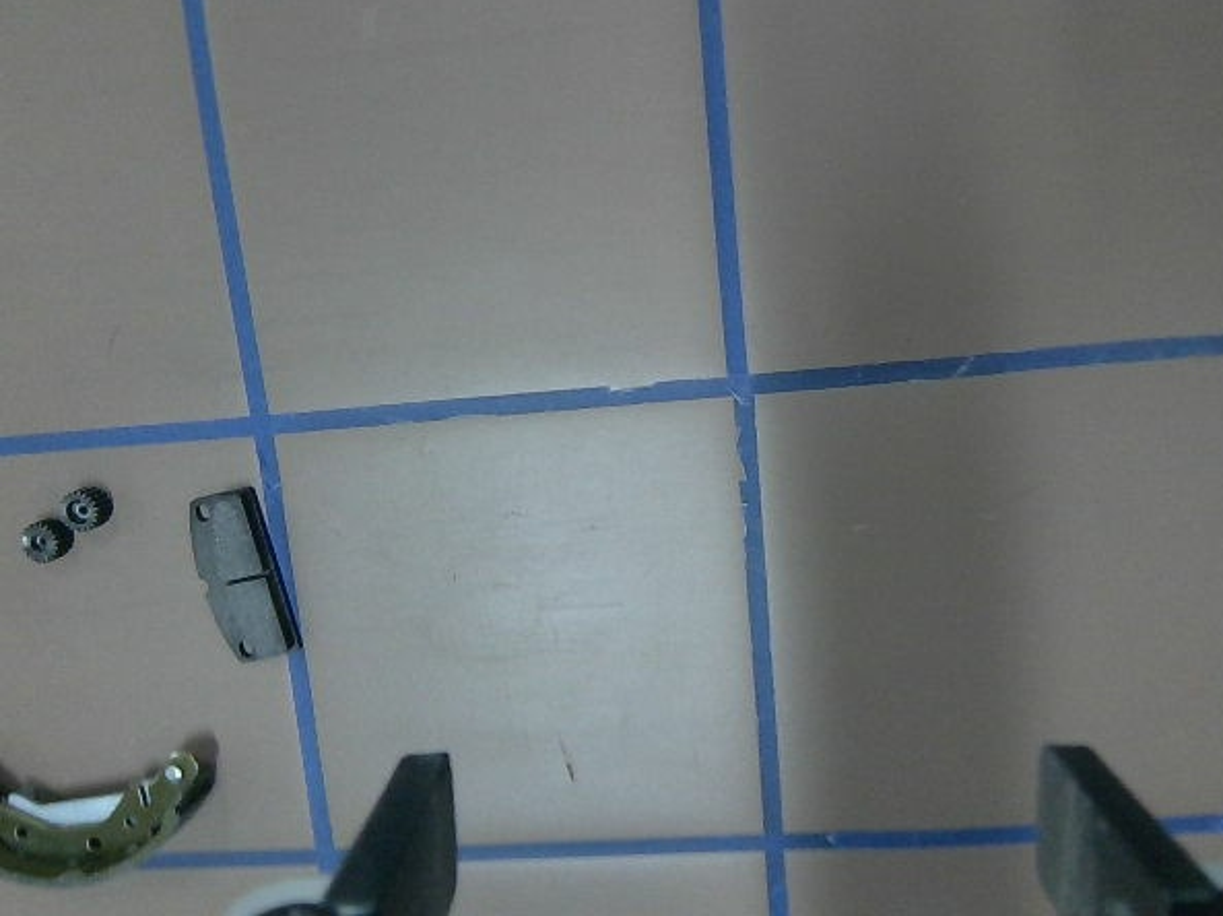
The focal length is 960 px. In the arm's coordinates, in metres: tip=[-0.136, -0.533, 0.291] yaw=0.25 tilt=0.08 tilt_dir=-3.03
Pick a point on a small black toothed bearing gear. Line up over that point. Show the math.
Small black toothed bearing gear: pixel (89, 504)
Spot straight below the gripper: (746, 479)
Offset right in the image ≈ -0.330 m
Offset up in the image ≈ -0.009 m
Image right, in the arm's axes = (cos(yaw), sin(yaw)) = (cos(0.25), sin(0.25)) = (0.969, 0.247)
Image up, in the arm's axes = (-sin(yaw), cos(yaw)) = (-0.247, 0.969)
Move = offset right × image right + offset up × image up = -0.330 × (0.969, 0.247) + (-0.009) × (-0.247, 0.969) = (-0.318, -0.090) m
Target = tip + move = (-0.136, -0.533) + (-0.318, -0.090) = (-0.454, -0.623) m
Distance to move = √((-0.318)² + (-0.090)²) = 0.330 m
Already lined up (within 0.02 m)? 0.330 ≥ 0.02, so no
